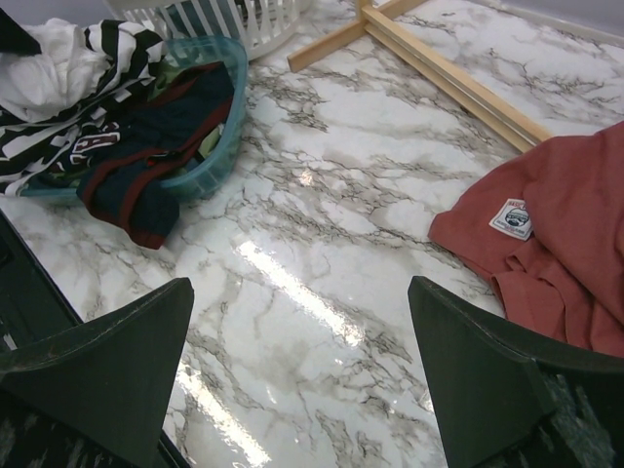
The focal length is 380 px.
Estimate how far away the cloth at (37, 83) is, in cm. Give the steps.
True size ≈ 12.3 cm
Edges: (12, 113), (82, 32)
Size in pixels = √((82 - 12)² + (113 - 32)²) = 107 px
Depth = focal length · true size / size in pixels = 380 · 12.3 / 107 = 43.7 cm
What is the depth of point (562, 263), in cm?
34.9
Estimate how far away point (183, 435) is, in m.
0.36
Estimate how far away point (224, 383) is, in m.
0.38
